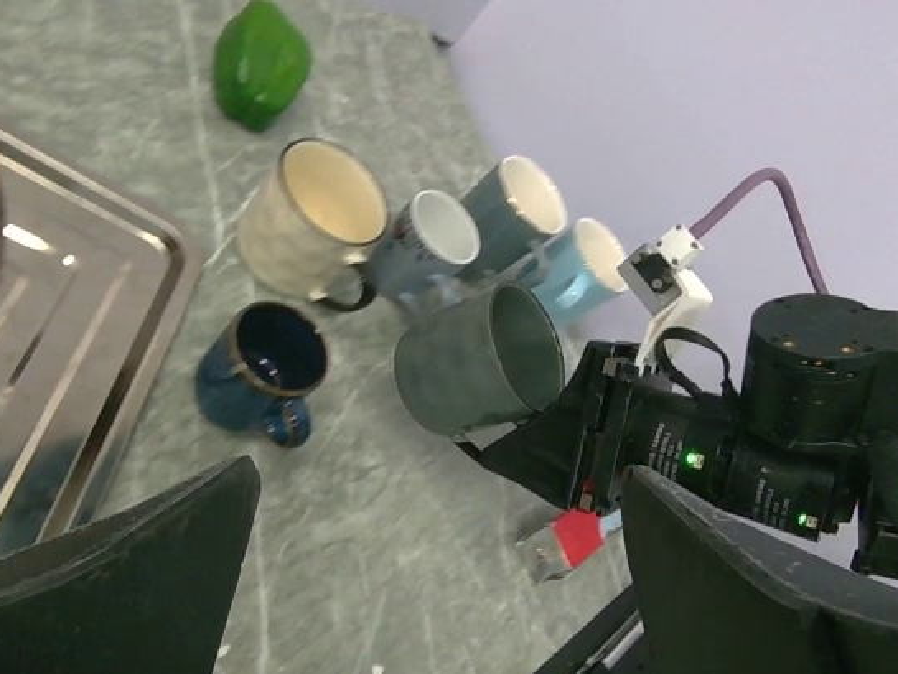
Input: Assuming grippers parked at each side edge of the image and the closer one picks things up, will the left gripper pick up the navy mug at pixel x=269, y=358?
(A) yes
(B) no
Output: A
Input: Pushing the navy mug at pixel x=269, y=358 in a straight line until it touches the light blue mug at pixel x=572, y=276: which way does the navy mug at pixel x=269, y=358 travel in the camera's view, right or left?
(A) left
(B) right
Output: B
